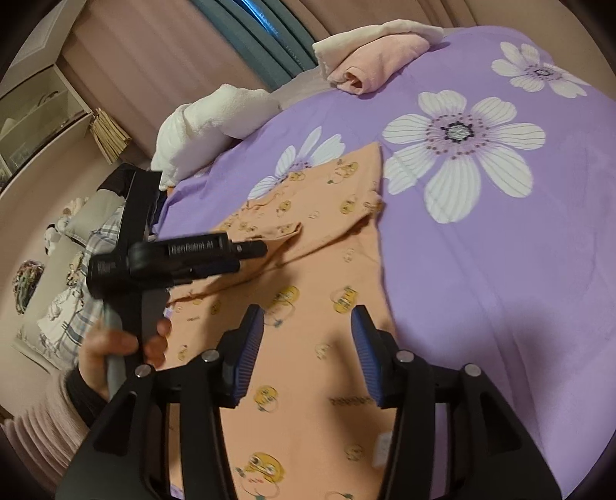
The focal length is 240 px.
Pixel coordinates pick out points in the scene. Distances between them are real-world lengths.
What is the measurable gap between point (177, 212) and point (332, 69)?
22.97 inches

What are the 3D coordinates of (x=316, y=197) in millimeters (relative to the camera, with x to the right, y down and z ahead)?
(9, -71, 304)

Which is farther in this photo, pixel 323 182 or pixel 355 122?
pixel 355 122

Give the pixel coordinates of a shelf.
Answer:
(34, 115)

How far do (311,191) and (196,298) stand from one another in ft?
0.79

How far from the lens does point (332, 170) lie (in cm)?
32.1

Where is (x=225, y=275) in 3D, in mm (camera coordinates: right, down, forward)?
(-110, 30, 298)

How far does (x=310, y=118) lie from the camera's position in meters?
0.45

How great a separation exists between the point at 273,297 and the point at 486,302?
19.4cm

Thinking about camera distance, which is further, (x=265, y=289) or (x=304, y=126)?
(x=304, y=126)

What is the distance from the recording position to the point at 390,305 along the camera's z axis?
163 mm

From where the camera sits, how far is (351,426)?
0.398 feet

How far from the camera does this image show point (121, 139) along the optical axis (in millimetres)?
1094

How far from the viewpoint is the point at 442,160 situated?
0.700 ft

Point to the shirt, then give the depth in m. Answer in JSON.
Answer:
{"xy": [316, 300], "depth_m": 0.203}

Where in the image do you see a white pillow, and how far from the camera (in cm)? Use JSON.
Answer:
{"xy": [208, 127], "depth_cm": 48.8}

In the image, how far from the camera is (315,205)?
0.971 ft

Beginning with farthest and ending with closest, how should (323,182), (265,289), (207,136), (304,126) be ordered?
(207,136)
(304,126)
(323,182)
(265,289)

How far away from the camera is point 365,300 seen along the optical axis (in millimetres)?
171

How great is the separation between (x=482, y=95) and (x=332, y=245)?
34.4 cm
